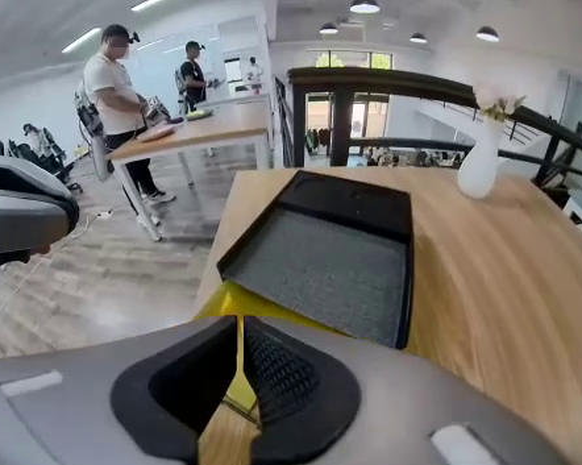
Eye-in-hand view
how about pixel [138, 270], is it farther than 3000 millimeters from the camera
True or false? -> false
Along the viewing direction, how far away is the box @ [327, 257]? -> about 247 millimeters
